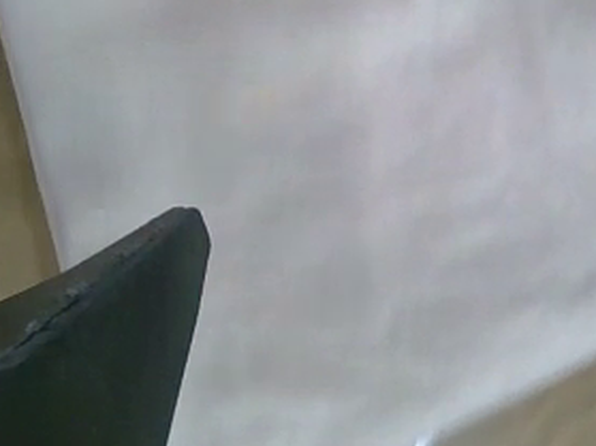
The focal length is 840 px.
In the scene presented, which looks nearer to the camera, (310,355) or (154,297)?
(154,297)

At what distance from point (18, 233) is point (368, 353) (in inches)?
3.96

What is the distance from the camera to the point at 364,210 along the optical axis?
10.20 inches

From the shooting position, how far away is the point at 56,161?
22.3 cm

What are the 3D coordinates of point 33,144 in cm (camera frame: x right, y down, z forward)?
(-6.6, -2.0, 22.1)

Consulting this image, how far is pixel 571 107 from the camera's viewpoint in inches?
11.33

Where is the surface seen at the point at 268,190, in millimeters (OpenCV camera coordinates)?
(-8, -10, 248)

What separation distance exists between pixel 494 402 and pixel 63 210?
0.14m

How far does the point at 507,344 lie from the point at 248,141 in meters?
0.10

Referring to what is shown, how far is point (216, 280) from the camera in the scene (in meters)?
0.24

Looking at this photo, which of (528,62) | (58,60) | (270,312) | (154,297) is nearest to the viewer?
(154,297)

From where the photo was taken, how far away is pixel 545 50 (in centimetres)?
28.2

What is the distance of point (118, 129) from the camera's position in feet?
0.75

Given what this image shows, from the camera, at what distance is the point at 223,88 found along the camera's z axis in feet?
0.79

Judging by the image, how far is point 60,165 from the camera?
0.734ft

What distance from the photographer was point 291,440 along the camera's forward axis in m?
0.23

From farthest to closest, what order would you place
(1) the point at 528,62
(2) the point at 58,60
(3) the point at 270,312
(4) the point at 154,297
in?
(1) the point at 528,62, (3) the point at 270,312, (2) the point at 58,60, (4) the point at 154,297

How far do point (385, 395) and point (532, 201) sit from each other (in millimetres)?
86

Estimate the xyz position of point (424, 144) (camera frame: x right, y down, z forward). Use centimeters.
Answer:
(4.1, -2.5, 26.5)

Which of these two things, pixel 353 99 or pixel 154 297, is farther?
pixel 353 99

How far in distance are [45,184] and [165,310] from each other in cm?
10.2

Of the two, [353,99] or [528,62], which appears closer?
[353,99]
